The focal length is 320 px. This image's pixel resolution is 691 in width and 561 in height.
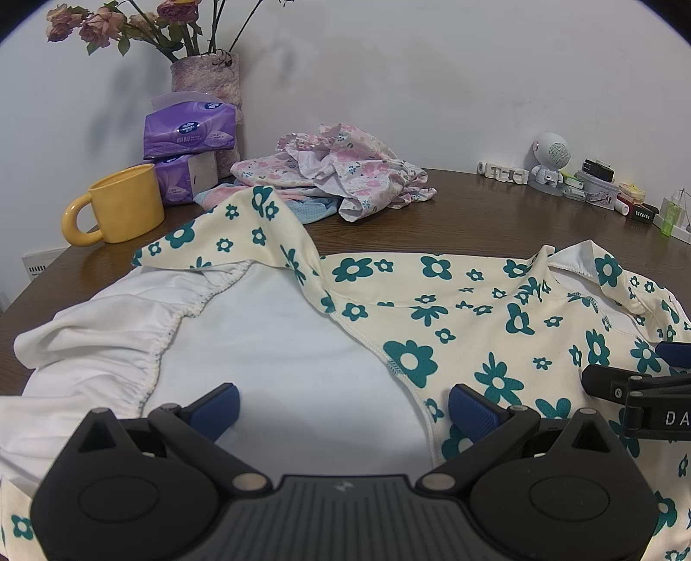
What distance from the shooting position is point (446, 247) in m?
0.300

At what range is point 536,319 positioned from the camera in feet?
0.666

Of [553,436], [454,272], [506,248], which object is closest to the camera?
[553,436]

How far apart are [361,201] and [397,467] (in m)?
0.260

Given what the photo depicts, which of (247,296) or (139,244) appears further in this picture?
(139,244)

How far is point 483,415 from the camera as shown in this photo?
11.3 centimetres

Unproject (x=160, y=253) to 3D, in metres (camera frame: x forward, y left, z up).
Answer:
(0.223, 0.146, 0.047)

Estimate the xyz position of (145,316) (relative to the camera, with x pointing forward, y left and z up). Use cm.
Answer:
(18.1, 12.9, -0.2)

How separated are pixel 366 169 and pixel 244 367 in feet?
0.885

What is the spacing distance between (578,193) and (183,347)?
0.760 metres

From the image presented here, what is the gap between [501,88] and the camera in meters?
0.482

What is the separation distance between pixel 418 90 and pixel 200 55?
40.9cm

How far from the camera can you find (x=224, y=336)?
0.622ft

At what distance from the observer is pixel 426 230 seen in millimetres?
331

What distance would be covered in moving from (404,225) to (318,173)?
11.1 centimetres

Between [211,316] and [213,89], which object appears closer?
[211,316]

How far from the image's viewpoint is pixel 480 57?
44.6 centimetres

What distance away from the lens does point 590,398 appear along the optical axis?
14.6 cm

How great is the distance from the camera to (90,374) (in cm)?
14.9

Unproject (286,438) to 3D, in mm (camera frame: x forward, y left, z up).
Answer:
(139, 27, -58)

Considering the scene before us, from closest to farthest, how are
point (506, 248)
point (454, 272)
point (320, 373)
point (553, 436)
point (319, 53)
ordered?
point (553, 436), point (320, 373), point (454, 272), point (506, 248), point (319, 53)

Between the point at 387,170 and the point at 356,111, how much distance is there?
29.4 centimetres

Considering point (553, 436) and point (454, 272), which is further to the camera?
point (454, 272)
